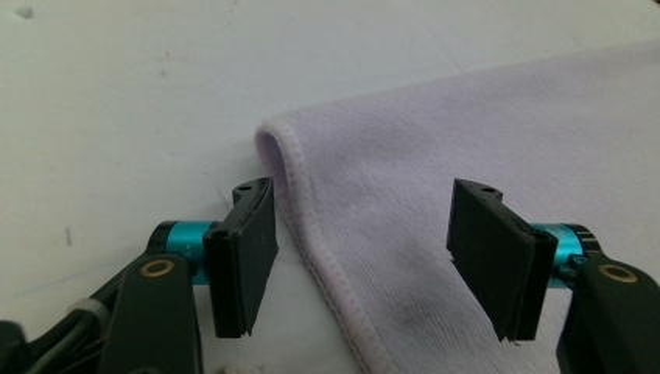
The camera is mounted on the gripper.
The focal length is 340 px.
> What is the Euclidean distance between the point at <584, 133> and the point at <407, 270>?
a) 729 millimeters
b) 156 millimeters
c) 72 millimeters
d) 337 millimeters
b) 156 millimeters
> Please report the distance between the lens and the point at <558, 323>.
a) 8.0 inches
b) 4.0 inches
b) 4.0 inches
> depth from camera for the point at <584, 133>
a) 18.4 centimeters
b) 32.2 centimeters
a) 18.4 centimeters
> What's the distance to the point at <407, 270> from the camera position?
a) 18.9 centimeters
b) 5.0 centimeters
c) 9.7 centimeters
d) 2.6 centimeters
c) 9.7 centimeters
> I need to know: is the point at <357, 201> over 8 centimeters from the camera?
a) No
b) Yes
b) Yes
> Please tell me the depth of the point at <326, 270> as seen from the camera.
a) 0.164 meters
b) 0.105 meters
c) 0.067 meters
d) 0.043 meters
b) 0.105 meters
